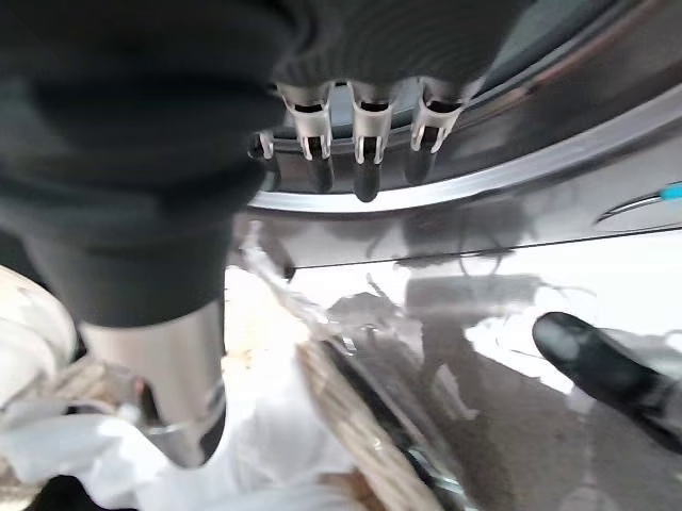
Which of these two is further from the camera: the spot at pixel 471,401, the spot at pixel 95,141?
The spot at pixel 471,401.
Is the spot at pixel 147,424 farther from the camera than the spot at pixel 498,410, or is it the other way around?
The spot at pixel 498,410.
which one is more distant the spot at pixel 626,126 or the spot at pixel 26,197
The spot at pixel 626,126.
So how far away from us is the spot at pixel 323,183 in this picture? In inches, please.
About 7.8 in.
